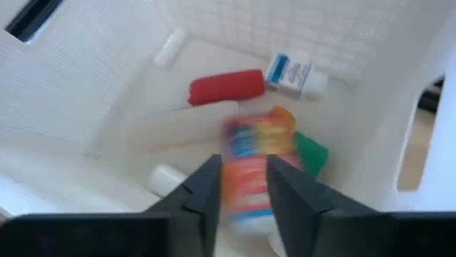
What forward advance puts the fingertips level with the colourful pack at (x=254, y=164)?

Approx. 12.1cm.

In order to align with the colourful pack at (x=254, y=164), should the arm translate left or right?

Right.

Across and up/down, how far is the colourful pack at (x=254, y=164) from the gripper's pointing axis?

1.8cm right / 6.5cm down.

